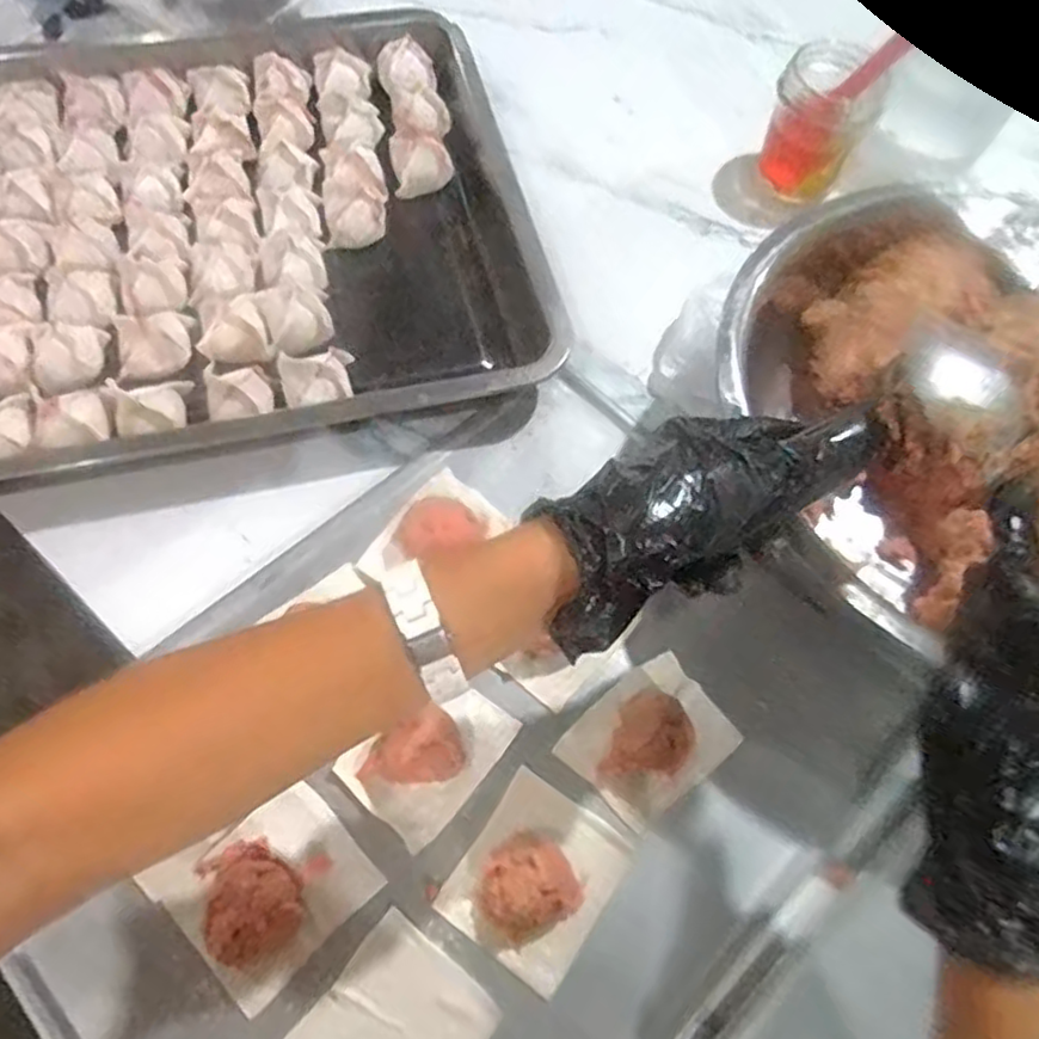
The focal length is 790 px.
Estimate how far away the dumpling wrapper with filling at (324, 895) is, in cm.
38.6
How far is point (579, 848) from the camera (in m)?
0.385
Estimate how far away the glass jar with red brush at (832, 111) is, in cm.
62.0
